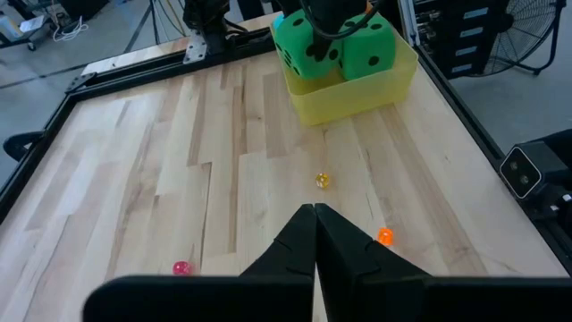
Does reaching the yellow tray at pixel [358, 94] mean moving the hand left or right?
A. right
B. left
A
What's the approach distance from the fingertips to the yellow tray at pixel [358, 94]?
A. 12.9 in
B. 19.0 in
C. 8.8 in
A
